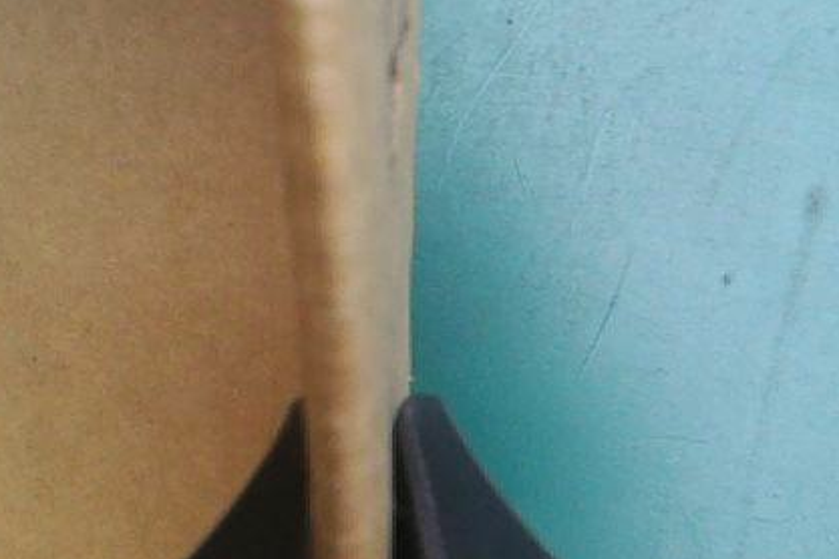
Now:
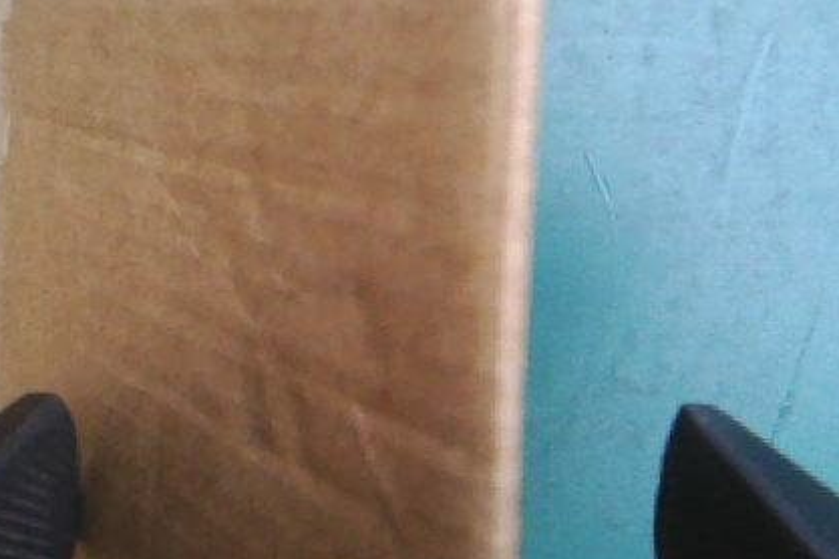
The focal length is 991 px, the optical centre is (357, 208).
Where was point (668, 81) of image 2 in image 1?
[558, 127]
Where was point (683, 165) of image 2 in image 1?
[563, 170]
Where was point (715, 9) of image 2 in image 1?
[582, 94]
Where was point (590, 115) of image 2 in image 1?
[518, 141]
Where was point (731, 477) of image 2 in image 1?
on the gripper
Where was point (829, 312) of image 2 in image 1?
[638, 253]
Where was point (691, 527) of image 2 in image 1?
on the gripper
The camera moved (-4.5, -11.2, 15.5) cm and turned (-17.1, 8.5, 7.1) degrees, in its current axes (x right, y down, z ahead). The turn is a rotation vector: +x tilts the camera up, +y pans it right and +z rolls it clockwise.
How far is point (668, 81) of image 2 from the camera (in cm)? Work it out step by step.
Match in image 1: (558, 127)
Lens distortion: small
Without the rotation = (558, 127) rotated by (17.1, -8.5, -7.1) degrees = (386, -200)
Parallax in x = 386 - 668 = -282 px
Pixels from centre = 386 - 357 = 29 px
Depth = (focal length * move right - pixels from centre * move ahead) / parallax = (991 * (-4.5) - 29 * 15.5) / (-282) = (-4459.5 - 449.5) / (-282) = -4909 / (-282) = 17.4 cm
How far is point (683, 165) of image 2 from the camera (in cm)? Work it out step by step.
Match in image 1: (563, 170)
Lens distortion: small
Without the rotation = (563, 170) rotated by (17.1, -8.5, -7.1) degrees = (395, -153)
Parallax in y = -153 - 165 = -318 px
Pixels from centre = -153 - 208 = -361 px
Depth = (focal length * move down - pixels from centre * move ahead) / parallax = (991 * (-11.2) - (-361) * 15.5) / (-318) = (-11099.2 - (-5595.5)) / (-318) = -5503.7 / (-318) = 17.3 cm
